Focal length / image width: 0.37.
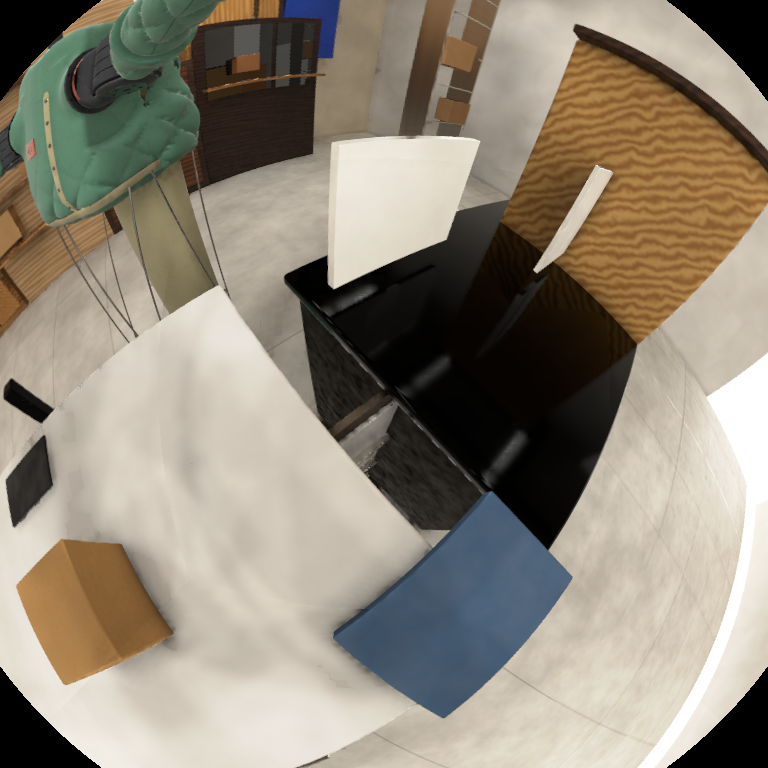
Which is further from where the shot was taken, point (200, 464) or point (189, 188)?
point (189, 188)

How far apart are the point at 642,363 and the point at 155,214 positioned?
3094 mm

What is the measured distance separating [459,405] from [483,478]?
0.117m

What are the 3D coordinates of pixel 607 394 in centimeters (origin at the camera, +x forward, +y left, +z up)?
(49.3, -48.6, -2.3)

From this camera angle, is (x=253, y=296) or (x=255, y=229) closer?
(x=253, y=296)

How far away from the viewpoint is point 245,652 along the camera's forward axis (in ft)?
0.623

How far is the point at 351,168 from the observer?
0.280 metres

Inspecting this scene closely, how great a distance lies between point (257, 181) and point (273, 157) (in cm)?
56.8

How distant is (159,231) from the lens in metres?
0.589

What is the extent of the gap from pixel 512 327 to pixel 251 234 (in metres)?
1.938

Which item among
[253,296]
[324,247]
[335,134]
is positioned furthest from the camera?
[335,134]

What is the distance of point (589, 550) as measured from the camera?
39.92 inches

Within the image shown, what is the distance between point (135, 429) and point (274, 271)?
149.8cm

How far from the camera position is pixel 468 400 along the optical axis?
1.431ft

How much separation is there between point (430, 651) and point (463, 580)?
9.0 cm

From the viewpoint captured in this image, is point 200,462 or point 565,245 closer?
point 200,462

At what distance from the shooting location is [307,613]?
22.9cm

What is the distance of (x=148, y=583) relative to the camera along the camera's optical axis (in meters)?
0.200

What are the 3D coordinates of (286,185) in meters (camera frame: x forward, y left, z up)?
(2.132, 0.911, 1.854)

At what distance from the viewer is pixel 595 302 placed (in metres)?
0.649

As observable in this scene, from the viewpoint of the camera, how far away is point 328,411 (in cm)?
99.9

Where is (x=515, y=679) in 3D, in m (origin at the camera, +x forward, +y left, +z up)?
(0.689, -0.587, -1.320)

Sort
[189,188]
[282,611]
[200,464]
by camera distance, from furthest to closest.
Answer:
[189,188] > [200,464] > [282,611]
